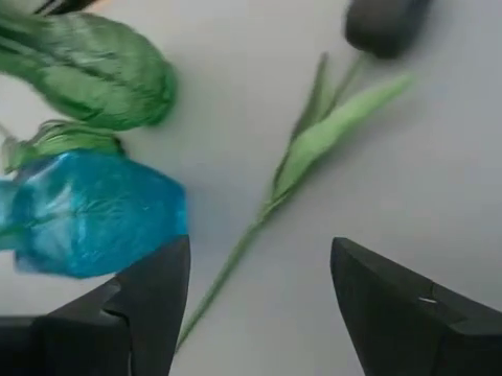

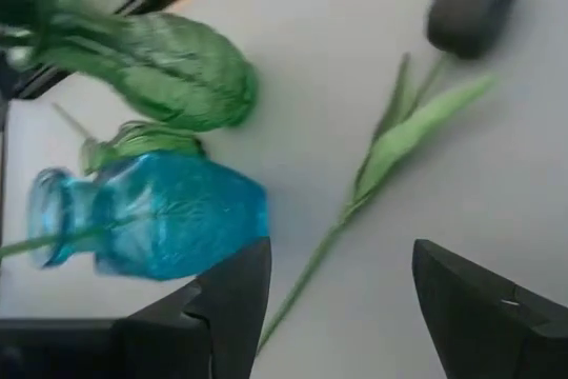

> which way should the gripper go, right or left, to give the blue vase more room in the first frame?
Right
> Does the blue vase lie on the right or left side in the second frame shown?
Left
